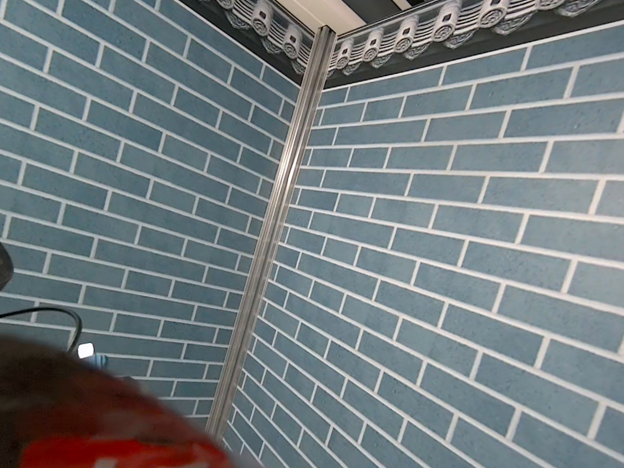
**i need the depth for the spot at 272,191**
84.0 cm

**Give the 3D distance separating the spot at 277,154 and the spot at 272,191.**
7.4 cm

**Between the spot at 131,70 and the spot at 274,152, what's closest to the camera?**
the spot at 131,70

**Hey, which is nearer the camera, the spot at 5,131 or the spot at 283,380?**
the spot at 5,131

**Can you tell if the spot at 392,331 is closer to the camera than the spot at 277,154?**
yes

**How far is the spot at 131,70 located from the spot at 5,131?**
21.0 cm

